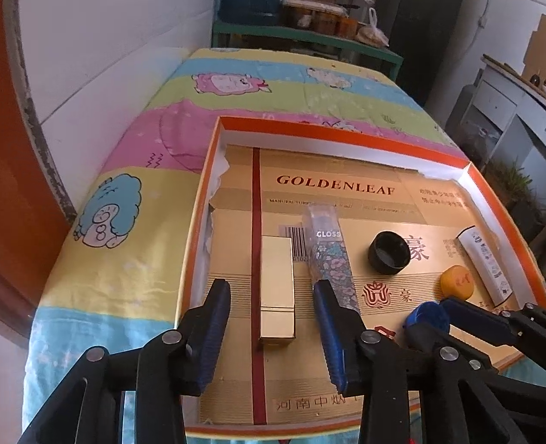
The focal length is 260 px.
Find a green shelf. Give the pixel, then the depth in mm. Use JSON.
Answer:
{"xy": [304, 37], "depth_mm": 857}

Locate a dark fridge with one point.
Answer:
(423, 9)

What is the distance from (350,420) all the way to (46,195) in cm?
22.5

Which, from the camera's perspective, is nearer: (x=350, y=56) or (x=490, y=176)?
(x=490, y=176)

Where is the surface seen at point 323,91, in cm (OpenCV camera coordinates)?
(8.2, -21.1, 39.0)

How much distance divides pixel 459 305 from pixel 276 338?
0.119 meters

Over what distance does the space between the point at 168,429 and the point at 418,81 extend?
252.8 cm

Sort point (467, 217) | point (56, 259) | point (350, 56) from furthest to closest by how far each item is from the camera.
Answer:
point (350, 56) → point (467, 217) → point (56, 259)

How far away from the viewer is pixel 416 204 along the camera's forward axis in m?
0.226

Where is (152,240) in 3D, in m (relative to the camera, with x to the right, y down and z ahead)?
(-0.081, 0.012, 0.165)

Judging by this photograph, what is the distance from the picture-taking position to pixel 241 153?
0.237m

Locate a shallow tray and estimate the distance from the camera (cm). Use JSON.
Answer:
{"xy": [210, 163], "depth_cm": 18.1}

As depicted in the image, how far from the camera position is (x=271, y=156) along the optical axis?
24.0cm

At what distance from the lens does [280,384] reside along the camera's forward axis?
0.119 metres

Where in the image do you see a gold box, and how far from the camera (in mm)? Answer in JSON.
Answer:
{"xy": [277, 286], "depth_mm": 136}

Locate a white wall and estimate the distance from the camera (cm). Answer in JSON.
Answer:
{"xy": [115, 30], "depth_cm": 17.6}

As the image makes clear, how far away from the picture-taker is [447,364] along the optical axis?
0.195ft

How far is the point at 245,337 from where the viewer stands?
13.3cm

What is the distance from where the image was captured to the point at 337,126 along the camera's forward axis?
1.009ft

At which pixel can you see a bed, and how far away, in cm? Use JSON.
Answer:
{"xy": [119, 198], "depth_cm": 18.3}

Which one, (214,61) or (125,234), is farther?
(214,61)

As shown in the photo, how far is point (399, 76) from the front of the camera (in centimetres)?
179.0

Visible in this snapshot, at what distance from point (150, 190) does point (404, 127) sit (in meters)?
0.365
